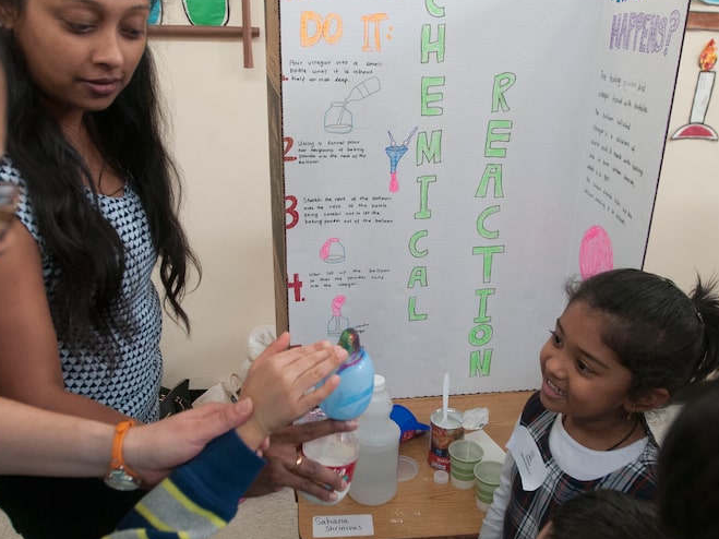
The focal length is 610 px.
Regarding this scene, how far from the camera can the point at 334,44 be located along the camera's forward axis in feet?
3.91

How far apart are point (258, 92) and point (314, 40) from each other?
1064 millimetres

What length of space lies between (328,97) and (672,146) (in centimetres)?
159

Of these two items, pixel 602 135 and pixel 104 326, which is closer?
pixel 104 326

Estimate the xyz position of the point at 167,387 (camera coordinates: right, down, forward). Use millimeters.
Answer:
(-784, 484, 2499)

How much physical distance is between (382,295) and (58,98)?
2.49 ft

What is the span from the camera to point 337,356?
0.78 m

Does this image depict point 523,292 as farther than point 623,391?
Yes

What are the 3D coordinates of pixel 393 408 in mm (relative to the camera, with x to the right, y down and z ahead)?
(77, 316, 1384)

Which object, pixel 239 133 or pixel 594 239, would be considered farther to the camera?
pixel 239 133

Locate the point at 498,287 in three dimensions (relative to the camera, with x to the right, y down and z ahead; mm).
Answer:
(325, 42, 1423)

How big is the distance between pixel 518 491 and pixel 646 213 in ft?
1.78

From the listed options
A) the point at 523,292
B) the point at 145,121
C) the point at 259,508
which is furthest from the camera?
the point at 259,508

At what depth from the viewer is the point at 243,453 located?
0.69 metres

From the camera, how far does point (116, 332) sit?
98 cm

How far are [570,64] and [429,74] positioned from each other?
31 cm

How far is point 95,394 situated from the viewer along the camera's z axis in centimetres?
99

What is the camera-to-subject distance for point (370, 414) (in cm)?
120

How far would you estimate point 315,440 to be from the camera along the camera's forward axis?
39.9 inches

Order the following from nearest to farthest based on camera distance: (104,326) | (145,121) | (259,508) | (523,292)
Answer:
(104,326), (145,121), (523,292), (259,508)

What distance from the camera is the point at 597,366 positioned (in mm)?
1008

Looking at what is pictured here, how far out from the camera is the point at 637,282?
1023 millimetres

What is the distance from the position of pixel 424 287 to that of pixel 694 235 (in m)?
1.53
